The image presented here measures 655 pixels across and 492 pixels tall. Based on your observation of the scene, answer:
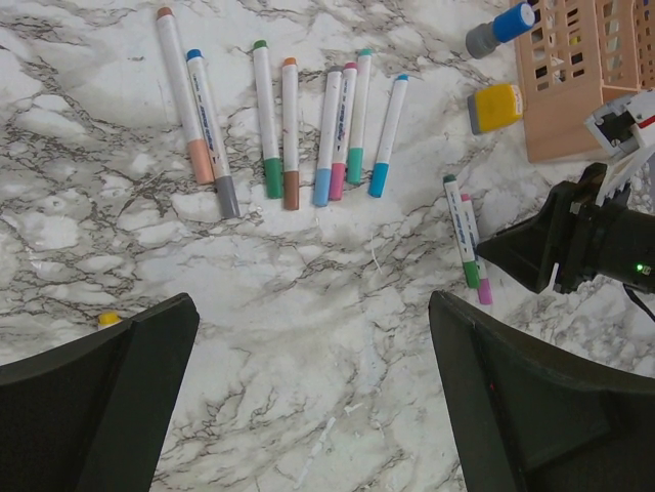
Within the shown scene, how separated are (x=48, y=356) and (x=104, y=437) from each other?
22 mm

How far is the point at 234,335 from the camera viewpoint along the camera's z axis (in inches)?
12.02

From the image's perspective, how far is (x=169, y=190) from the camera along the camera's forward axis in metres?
0.284

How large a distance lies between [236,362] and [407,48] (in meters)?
0.334

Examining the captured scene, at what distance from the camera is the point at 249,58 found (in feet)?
1.030

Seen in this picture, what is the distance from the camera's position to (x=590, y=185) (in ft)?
1.044

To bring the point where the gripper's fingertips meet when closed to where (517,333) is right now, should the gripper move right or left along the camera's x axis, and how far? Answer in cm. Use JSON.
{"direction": "right", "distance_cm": 5.5}

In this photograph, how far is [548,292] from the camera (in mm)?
504

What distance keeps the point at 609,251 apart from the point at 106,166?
37.3 centimetres

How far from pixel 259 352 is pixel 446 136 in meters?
0.287

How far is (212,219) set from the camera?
0.298m

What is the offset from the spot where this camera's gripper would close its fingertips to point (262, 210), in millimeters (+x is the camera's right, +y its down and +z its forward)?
(-47, -51, 169)

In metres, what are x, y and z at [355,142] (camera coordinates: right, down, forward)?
(0.021, -0.095, 0.354)

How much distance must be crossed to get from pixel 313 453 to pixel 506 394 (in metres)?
0.290

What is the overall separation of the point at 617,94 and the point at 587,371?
1.618 feet

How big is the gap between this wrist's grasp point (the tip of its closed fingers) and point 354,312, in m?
0.215

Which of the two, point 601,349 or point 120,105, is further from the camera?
point 601,349

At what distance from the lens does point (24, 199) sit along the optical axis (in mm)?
242

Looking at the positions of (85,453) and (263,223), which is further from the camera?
(263,223)

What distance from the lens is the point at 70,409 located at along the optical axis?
77 millimetres

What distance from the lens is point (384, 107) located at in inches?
14.96

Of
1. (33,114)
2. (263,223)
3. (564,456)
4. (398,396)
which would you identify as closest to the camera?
(564,456)

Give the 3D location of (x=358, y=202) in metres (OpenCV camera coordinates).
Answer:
(0.025, -0.044, 0.363)

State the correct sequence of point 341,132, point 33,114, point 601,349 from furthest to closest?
point 601,349, point 341,132, point 33,114

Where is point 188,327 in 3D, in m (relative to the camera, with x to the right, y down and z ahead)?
(-0.050, 0.027, 0.142)

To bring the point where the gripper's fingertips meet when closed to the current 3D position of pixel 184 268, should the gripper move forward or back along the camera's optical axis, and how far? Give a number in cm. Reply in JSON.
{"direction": "forward", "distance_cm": 13.9}

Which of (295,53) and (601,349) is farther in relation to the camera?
(601,349)
